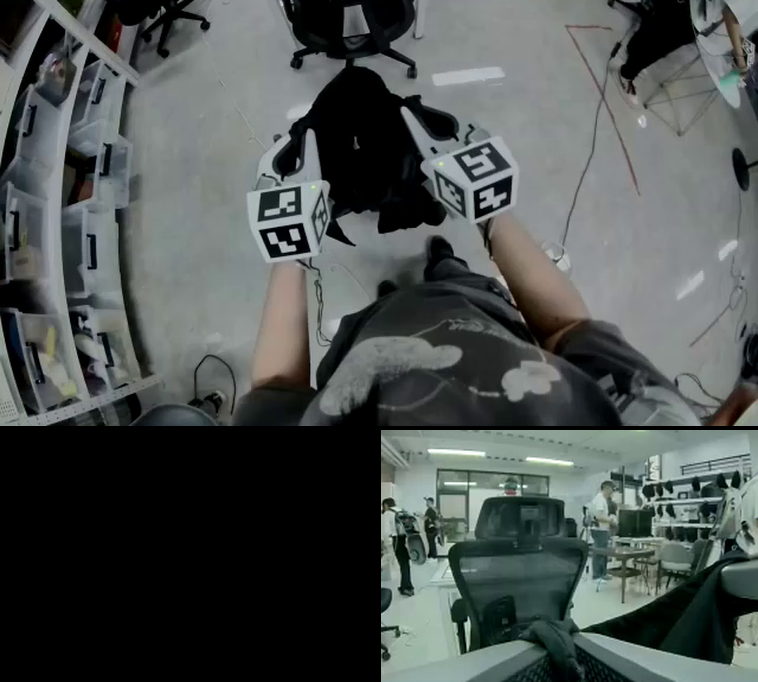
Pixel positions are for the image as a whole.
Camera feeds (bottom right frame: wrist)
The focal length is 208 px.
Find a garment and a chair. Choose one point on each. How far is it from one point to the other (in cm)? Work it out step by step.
Garment: pixel (698, 616), depth ≈ 15.8 cm
Chair: pixel (516, 586), depth ≈ 77.5 cm
Offset across the image ≈ 33.9 cm
Depth offset = 77.5 − 15.8 = 61.7 cm
Distance = √(offset across the image² + depth offset²) = √(33.9² + 61.7²) = 70.4 cm
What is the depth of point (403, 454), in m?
4.271
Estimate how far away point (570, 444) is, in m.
4.913
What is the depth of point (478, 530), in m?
0.701
